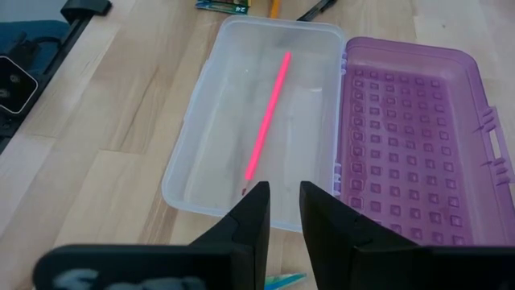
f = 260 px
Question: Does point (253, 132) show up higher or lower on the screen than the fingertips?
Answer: higher

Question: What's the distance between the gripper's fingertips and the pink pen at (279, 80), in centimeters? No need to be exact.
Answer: 20 cm

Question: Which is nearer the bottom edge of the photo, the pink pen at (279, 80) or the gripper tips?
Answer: the gripper tips

